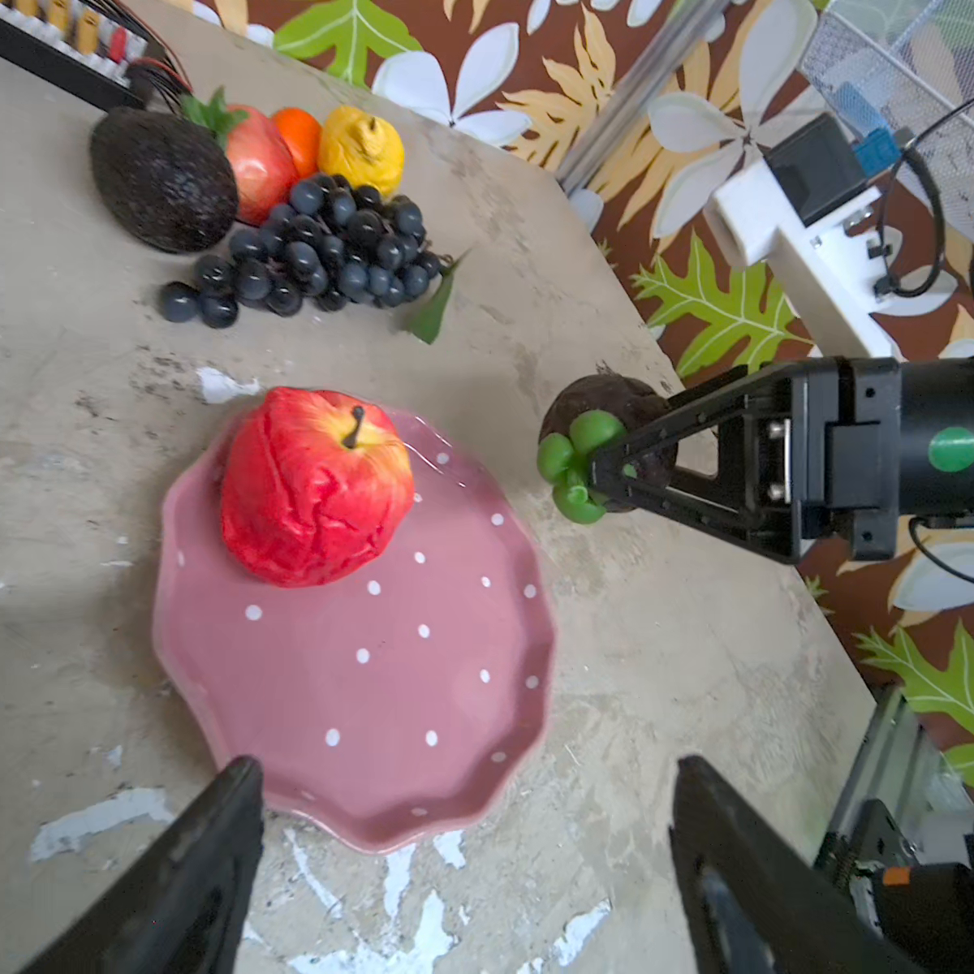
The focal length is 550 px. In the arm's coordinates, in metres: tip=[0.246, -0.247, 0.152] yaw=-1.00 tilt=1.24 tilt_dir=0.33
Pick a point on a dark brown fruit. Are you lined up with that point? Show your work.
Dark brown fruit: at (609, 402)
Spot straight below the gripper: (227, 877)
Error right in the picture: about 0.082 m
Error up in the picture: about 0.156 m
Picture right, in the arm's axes = (cos(yaw), sin(yaw)) = (cos(-1.00), sin(-1.00)) = (0.540, -0.841)
Picture up, in the arm's axes = (-sin(yaw), cos(yaw)) = (0.841, 0.540)
Move = error right * picture right + error up * picture up = 0.082 * (0.540, -0.841) + 0.156 * (0.841, 0.540) = (0.175, 0.015) m
Goal = tip + move = (0.246, -0.247) + (0.175, 0.015) = (0.421, -0.232) m
Length of the move = sqrt(0.175^2 + 0.015^2) = 0.176 m
Lined up (within 0.02 m)? 0.176 >= 0.02, so no
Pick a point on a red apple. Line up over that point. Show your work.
Red apple: at (312, 485)
Spot straight below the gripper: (227, 877)
Error right in the picture: about -0.021 m (as if seen from straight overhead; perspective puts the point's pixel right of the landing spot)
Error up in the picture: about 0.097 m
Picture right, in the arm's axes = (cos(yaw), sin(yaw)) = (cos(-1.00), sin(-1.00)) = (0.540, -0.841)
Picture up, in the arm's axes = (-sin(yaw), cos(yaw)) = (0.841, 0.540)
Move = error right * picture right + error up * picture up = -0.021 * (0.540, -0.841) + 0.097 * (0.841, 0.540) = (0.070, 0.070) m
Goal = tip + move = (0.246, -0.247) + (0.070, 0.070) = (0.316, -0.177) m
Length of the move = sqrt(0.070^2 + 0.070^2) = 0.099 m
Lined up before moving (within 0.02 m)? 0.099 >= 0.02, so no
